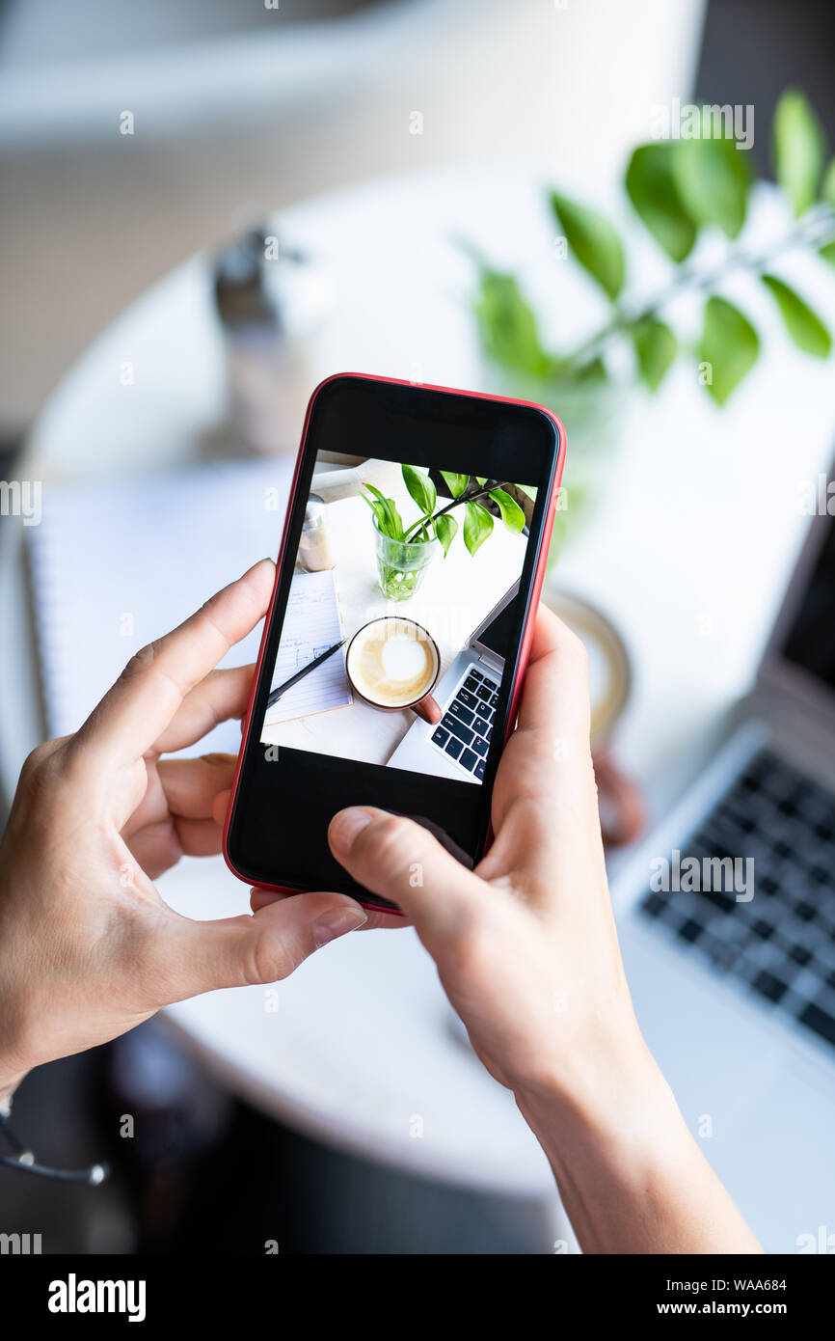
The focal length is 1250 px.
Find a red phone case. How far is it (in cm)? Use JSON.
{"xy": [525, 639], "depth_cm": 35.1}
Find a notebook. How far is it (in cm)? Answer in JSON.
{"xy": [143, 571], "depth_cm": 49.5}
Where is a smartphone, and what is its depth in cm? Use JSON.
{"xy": [392, 624], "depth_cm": 35.3}
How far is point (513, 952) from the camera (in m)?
0.307
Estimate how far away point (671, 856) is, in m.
0.443
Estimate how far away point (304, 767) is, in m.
0.354
